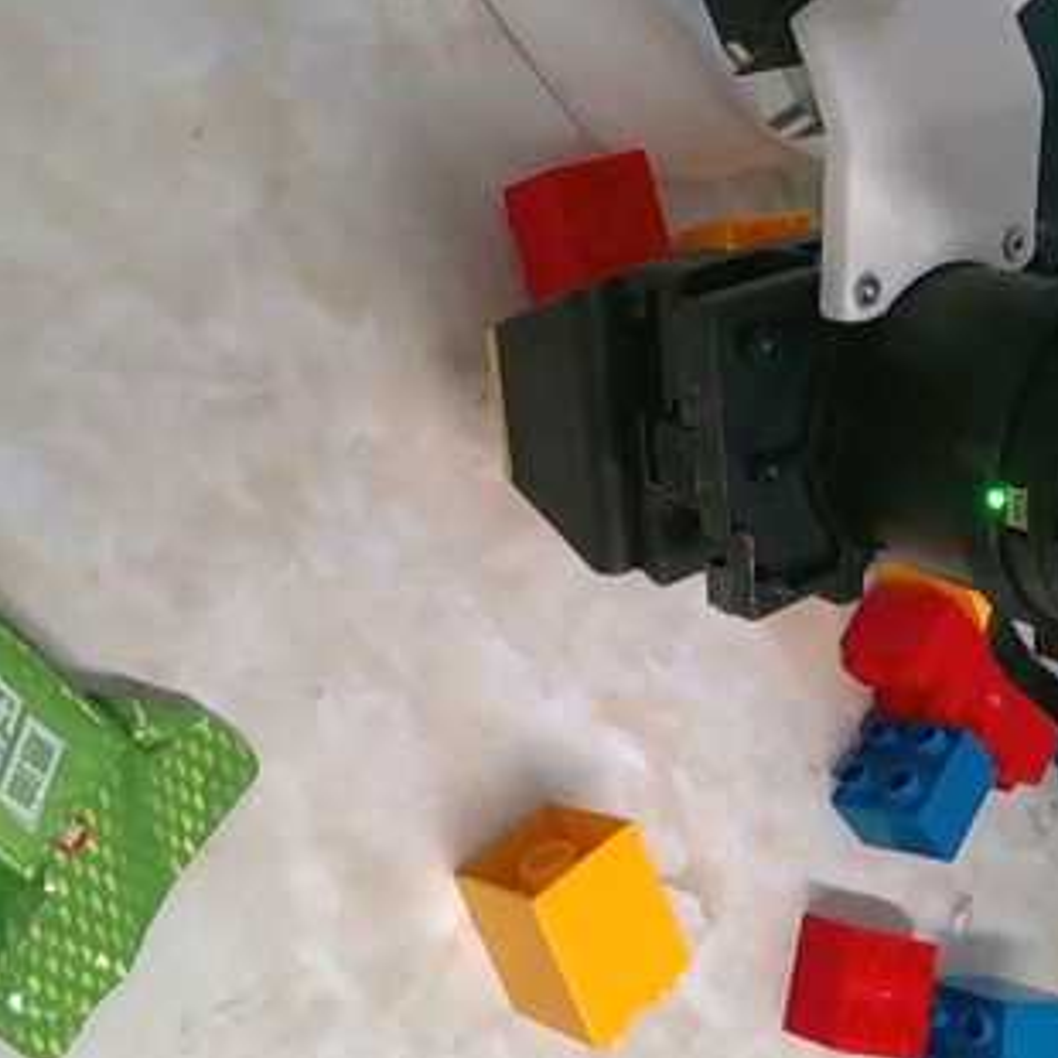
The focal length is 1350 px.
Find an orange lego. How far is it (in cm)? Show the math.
Position in the image: (571, 923)
Edge pixels: (528, 818), (627, 1028)
Size in the image = sqrt((627 - 528)^2 + (1028 - 818)^2) = 232 px
Actual size: about 5.0 cm
Distance from the camera = focal length * actual size / size in the image = 1350 * 5.0 / 232 = 29.1 cm
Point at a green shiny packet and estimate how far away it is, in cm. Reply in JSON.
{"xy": [8, 769], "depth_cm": 23.7}
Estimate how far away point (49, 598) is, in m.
0.263
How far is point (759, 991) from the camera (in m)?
0.358
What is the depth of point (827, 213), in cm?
22.0
